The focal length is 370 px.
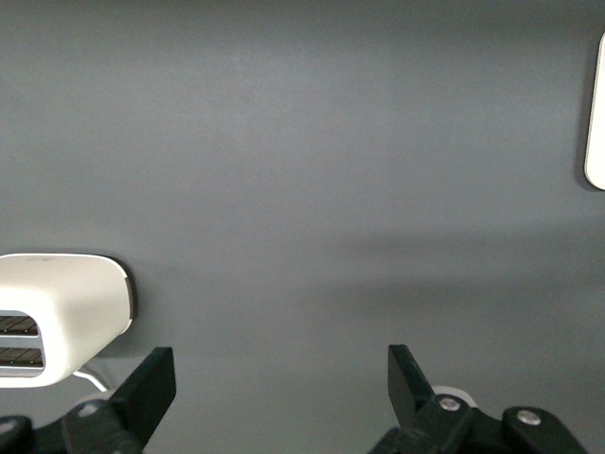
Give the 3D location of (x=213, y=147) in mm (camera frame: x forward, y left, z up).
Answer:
(533, 134, 122)

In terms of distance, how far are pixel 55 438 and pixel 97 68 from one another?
55.9 centimetres

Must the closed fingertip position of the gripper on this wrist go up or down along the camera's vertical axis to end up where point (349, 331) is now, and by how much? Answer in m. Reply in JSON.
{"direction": "down", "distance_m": 0.096}

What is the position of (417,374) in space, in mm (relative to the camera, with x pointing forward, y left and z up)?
(124, -38, -49)

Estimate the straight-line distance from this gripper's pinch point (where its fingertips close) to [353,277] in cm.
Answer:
40.4

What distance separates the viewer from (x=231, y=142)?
0.53 meters

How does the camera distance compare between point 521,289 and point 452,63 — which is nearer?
point 452,63

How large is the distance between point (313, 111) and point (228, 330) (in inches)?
14.34

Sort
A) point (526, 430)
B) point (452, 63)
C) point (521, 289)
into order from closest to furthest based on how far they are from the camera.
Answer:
point (526, 430) → point (452, 63) → point (521, 289)

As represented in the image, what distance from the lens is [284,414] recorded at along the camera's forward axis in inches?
24.25

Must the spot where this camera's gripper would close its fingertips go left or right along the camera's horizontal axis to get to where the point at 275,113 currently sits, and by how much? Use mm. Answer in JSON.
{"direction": "left", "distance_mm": 32}

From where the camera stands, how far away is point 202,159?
1.764 feet

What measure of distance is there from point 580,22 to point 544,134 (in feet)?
0.47

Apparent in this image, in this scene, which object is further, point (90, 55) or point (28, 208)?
point (28, 208)

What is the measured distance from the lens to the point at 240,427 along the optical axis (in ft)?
2.06

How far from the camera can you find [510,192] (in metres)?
0.52

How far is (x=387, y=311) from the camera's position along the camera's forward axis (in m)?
0.57

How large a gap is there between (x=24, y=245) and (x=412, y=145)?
2.048 ft

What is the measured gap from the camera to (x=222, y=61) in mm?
508

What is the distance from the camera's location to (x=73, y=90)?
1.736ft

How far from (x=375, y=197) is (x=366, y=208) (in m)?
0.02

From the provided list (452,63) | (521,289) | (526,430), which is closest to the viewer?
(526,430)

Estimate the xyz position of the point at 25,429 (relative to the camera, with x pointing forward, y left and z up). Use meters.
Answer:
(0.097, 0.075, -0.053)

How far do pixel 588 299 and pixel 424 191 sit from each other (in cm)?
29.8

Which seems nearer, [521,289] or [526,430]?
[526,430]

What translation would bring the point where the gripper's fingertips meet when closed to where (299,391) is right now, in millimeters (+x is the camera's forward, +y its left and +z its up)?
(441, 0, -203)

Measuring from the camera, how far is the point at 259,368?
60.1 centimetres
